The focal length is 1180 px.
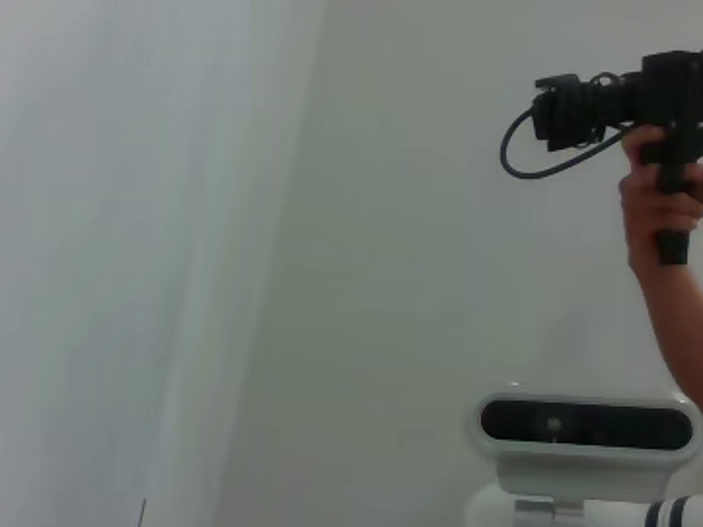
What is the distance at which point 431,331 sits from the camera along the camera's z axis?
162.4cm

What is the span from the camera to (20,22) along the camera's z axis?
2.717ft

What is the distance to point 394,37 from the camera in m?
1.70

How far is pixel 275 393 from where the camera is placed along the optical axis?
5.289 ft

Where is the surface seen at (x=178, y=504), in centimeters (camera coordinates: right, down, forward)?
(-20.6, 28.8, 139.1)

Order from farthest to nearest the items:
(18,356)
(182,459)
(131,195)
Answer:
(182,459), (131,195), (18,356)

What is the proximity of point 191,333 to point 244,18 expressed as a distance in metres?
0.36

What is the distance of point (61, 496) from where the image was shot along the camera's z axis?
3.397ft

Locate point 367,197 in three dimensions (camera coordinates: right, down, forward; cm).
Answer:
(2.1, -9.2, 166.3)

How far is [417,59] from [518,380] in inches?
18.51

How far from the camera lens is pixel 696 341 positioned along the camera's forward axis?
111.0 cm

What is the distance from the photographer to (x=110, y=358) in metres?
1.09

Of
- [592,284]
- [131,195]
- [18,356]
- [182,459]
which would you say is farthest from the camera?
[592,284]

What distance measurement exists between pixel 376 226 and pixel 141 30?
667 millimetres

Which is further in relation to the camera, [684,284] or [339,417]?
[339,417]

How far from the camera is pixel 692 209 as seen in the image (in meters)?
1.04

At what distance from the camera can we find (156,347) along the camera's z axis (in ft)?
4.01

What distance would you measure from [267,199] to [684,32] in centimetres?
61.1

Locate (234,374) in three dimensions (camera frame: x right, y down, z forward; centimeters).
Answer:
(-15.5, 14.7, 156.3)

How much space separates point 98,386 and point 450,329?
65.9 centimetres

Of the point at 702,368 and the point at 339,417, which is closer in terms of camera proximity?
the point at 702,368

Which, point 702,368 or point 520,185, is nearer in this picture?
point 702,368

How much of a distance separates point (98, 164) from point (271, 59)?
1.703 ft
